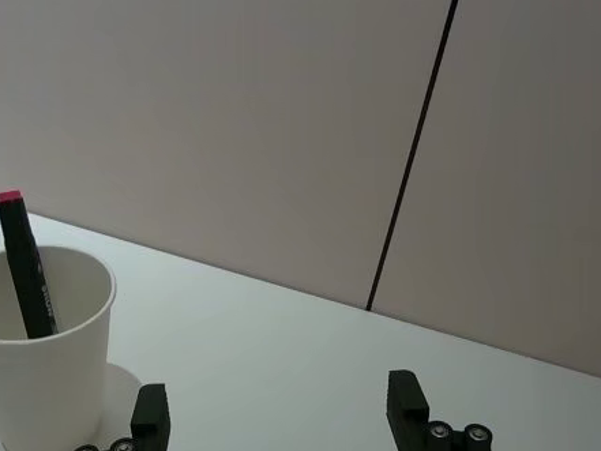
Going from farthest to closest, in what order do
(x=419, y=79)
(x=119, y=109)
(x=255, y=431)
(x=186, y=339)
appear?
(x=119, y=109) > (x=186, y=339) > (x=419, y=79) > (x=255, y=431)

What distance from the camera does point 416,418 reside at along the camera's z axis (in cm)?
15.5

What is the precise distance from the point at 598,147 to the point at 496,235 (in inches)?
3.75

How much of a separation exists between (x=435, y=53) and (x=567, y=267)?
199 millimetres

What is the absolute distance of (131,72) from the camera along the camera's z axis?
45.1cm

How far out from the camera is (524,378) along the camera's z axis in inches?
18.22

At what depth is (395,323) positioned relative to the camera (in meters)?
0.497

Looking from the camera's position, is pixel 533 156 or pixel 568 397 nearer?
pixel 533 156

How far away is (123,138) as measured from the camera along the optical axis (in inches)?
19.04

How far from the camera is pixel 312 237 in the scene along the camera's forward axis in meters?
0.483

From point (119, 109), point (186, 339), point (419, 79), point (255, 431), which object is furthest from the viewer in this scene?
point (119, 109)

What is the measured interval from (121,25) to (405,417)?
0.395m

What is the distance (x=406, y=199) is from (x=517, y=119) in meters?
0.101

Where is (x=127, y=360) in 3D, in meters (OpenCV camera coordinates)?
(-0.133, 0.104, 0.403)

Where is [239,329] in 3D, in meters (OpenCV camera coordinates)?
(-0.053, 0.089, 0.455)

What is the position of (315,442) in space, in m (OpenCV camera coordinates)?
(0.010, 0.151, 0.370)

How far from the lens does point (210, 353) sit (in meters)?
0.424

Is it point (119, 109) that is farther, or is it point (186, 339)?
point (119, 109)

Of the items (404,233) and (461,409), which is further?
(404,233)

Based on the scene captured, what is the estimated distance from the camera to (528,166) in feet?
1.332

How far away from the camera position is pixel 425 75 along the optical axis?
15.52 inches

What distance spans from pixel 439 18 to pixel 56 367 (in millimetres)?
326

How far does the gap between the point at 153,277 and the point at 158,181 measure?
0.090 metres
